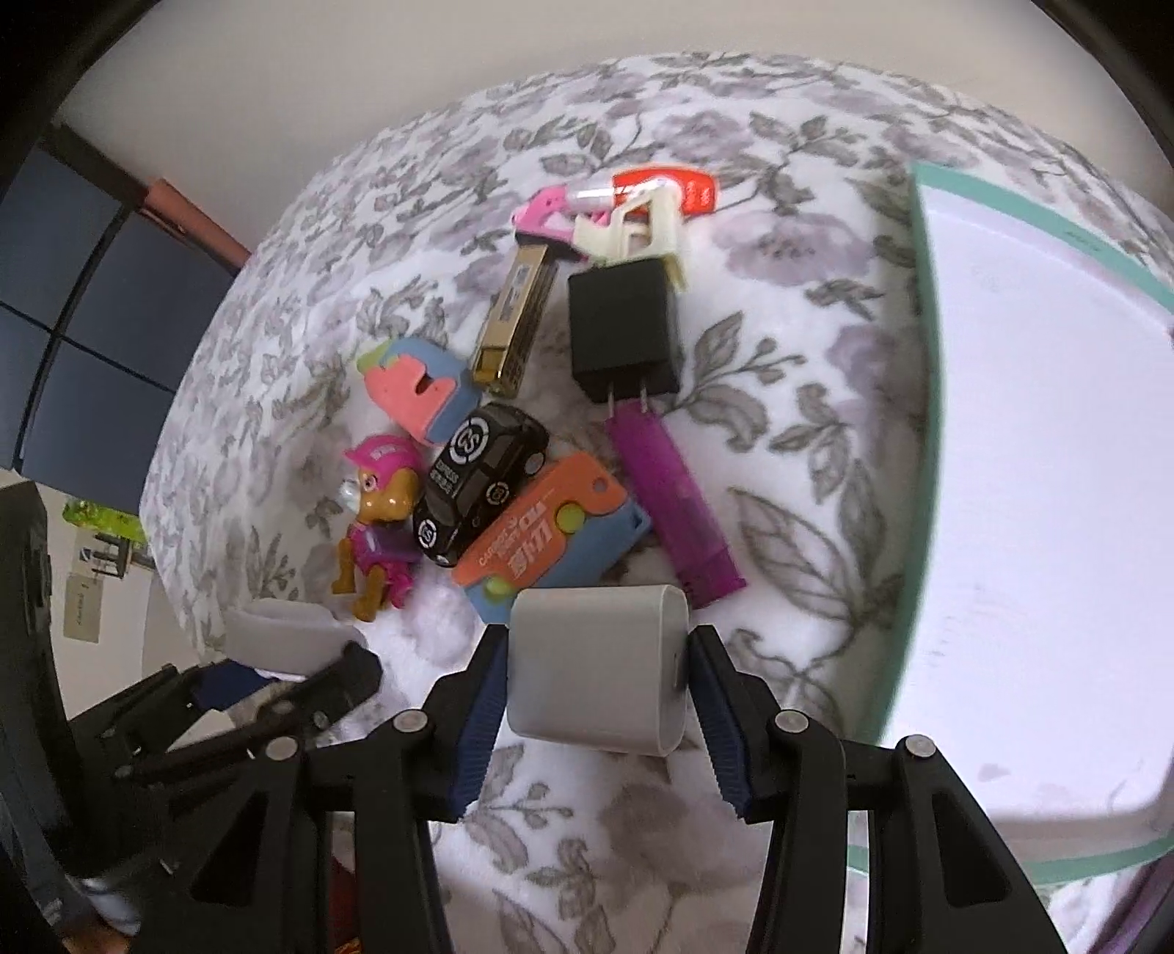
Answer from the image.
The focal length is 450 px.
grip width for the purple lighter ... 20 mm
range to the black plug ... 157 mm
the white adapter-like block depth (from camera) ... 98 mm
sensor-to-purple lighter distance ... 154 mm
